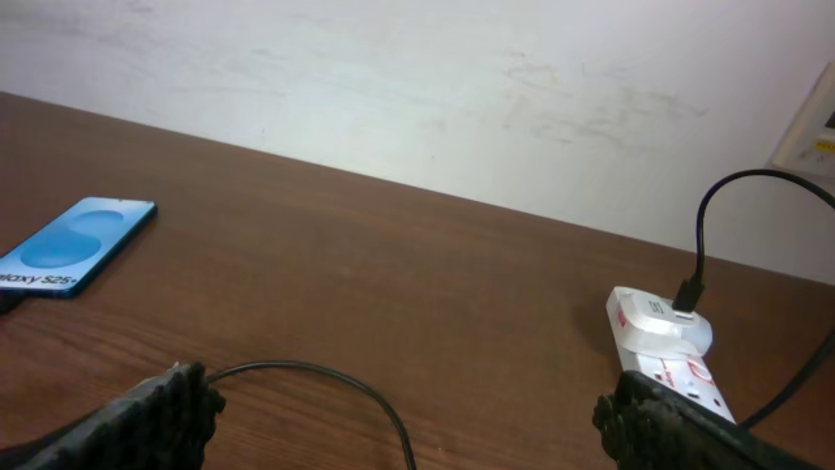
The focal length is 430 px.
the phone horizontal side vs hand = left
end effector to the phone axial = 24 centimeters
